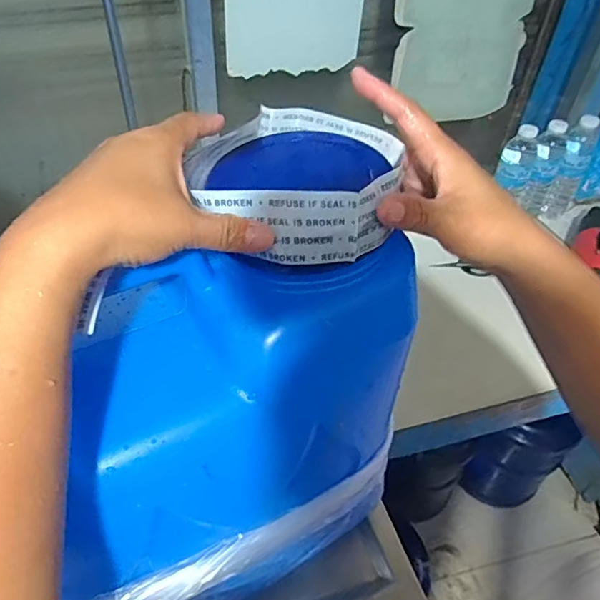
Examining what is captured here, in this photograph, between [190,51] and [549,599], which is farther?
[549,599]

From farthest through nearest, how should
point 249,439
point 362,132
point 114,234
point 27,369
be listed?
point 362,132
point 249,439
point 114,234
point 27,369

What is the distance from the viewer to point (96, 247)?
206 mm

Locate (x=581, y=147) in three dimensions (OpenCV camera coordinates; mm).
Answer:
(514, -280, 962)

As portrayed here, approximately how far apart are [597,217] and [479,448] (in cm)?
64.2

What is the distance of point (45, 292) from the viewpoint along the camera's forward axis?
19.1 centimetres

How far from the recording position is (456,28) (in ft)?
2.535

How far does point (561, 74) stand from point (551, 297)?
95.9 centimetres

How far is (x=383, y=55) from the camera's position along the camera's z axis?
98.4 centimetres

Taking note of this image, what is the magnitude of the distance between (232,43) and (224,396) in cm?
58.4

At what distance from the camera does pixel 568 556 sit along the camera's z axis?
136.0cm

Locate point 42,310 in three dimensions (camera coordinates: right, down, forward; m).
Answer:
(-0.101, 0.004, 0.191)

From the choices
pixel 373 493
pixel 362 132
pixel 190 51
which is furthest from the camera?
pixel 190 51

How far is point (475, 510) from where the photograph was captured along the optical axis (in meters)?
1.421

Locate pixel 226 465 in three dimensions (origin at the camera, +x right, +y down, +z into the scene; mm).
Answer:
(-44, 99, 299)

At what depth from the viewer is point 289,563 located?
17.94 inches

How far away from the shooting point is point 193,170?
1.002 ft

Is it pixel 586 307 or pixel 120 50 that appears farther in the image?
pixel 120 50

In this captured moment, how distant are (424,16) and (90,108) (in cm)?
51.5

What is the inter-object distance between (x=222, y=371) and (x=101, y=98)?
63.8 centimetres

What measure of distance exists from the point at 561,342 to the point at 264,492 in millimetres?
212

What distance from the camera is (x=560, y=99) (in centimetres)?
103.5

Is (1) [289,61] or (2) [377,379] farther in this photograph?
(1) [289,61]
